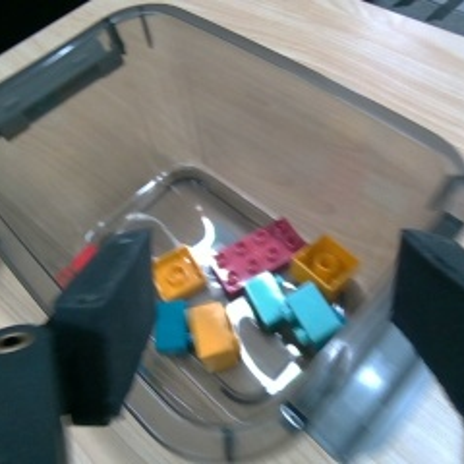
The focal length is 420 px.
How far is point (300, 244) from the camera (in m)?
0.286
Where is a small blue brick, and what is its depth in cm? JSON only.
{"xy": [171, 335], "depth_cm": 25.9}
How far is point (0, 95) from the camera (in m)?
0.234
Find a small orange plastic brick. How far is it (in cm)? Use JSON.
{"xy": [180, 279], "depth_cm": 28.3}
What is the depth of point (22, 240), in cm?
17.8
